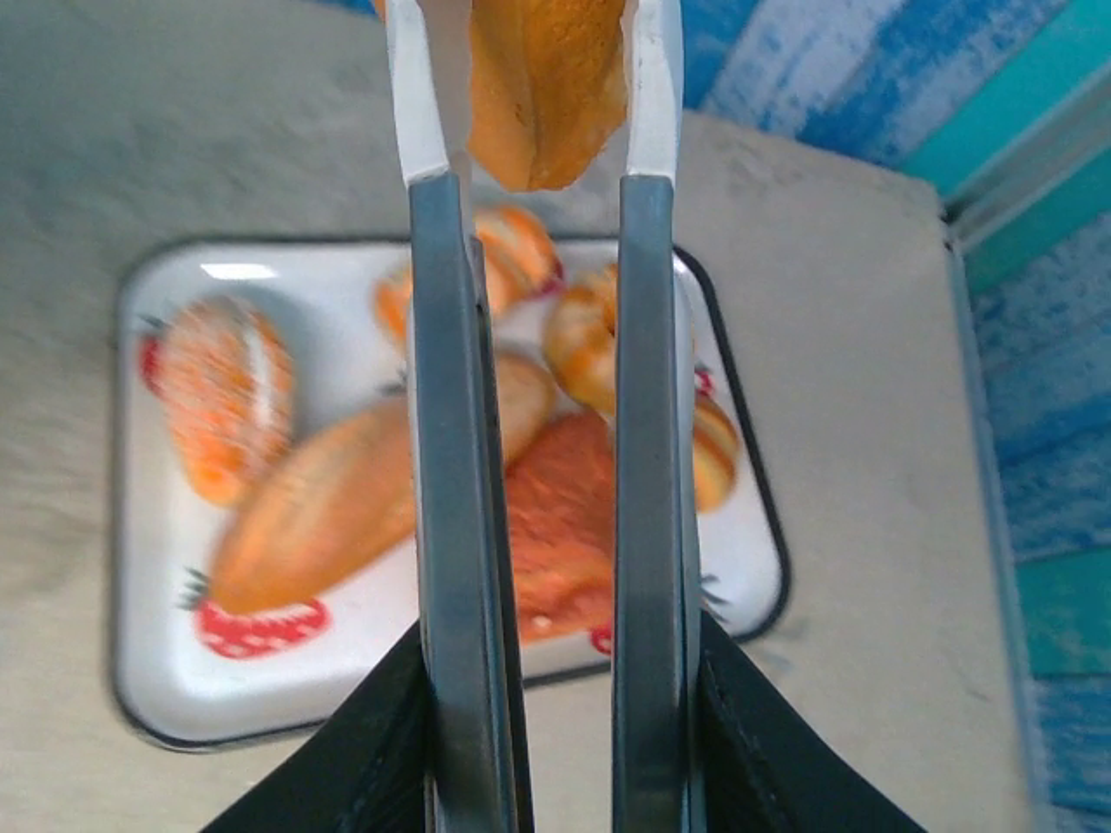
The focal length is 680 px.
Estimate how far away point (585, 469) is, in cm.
35.6
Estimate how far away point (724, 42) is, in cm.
50.4
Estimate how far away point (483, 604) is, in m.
0.077
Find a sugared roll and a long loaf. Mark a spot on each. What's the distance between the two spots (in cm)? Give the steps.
Sugared roll: pixel (217, 408), depth ≈ 31.3 cm
Long loaf: pixel (356, 495), depth ≈ 31.3 cm
Gap in the image plane ≈ 7.6 cm
Depth gap = 31.3 - 31.3 = 0.0 cm
Distance = √(gap in the image plane² + depth gap²) = √(7.6² + 0.0²) = 7.6 cm
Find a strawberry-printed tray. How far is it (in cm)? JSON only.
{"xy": [348, 667], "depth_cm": 33.3}
